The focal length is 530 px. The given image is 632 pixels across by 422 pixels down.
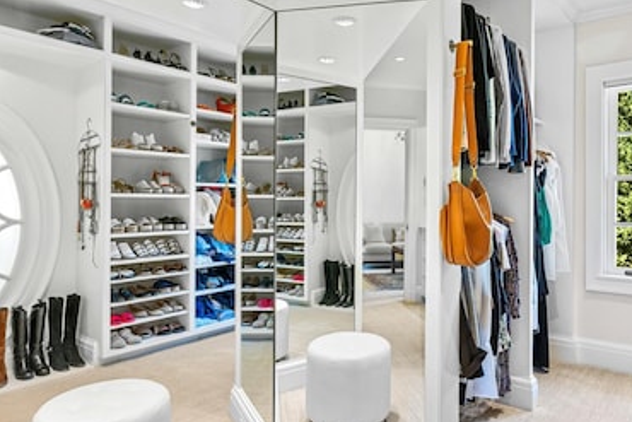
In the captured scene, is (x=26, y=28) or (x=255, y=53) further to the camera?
(x=255, y=53)

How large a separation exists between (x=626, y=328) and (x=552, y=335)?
52 centimetres

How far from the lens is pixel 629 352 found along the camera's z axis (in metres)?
3.41

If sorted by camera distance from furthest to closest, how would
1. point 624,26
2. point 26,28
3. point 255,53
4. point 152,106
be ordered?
point 624,26 > point 255,53 > point 152,106 > point 26,28

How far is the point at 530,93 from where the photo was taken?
9.30ft

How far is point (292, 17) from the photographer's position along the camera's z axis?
6.84ft

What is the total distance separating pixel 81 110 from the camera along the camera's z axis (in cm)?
149

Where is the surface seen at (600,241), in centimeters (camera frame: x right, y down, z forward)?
(207, 22, 359)

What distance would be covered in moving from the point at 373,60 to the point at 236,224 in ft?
2.80

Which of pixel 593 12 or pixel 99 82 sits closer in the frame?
pixel 99 82

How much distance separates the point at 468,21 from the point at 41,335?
204cm

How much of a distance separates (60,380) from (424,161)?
1.42m

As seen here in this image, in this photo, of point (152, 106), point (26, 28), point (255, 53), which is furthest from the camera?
point (255, 53)

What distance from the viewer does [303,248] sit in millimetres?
2107

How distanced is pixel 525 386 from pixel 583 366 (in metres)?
1.01

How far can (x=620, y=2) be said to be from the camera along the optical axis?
3.42 meters

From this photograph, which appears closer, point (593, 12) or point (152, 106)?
point (152, 106)

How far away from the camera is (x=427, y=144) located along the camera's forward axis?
2.07m

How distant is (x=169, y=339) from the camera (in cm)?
176

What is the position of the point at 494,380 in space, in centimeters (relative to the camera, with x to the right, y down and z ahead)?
(91, 86, 254)

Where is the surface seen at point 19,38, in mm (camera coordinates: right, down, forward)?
(-706, -416, 1385)

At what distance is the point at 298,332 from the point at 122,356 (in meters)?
0.73

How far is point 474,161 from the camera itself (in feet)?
7.01
